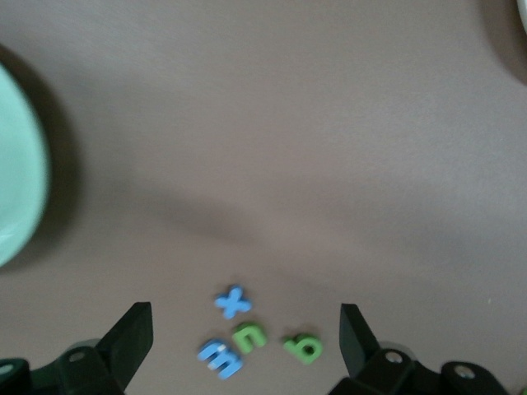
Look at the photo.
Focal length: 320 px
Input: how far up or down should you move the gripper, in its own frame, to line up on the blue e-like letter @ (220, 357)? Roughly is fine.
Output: down by 9 cm
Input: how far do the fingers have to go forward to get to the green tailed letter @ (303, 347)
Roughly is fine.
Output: about 12 cm
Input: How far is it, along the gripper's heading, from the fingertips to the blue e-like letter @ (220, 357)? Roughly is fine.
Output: about 12 cm
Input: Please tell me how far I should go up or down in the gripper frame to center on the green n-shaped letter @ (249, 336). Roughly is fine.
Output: down by 7 cm
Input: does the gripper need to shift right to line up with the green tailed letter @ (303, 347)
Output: yes
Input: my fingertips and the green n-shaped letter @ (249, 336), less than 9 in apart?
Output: yes
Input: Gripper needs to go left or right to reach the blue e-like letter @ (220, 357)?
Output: left
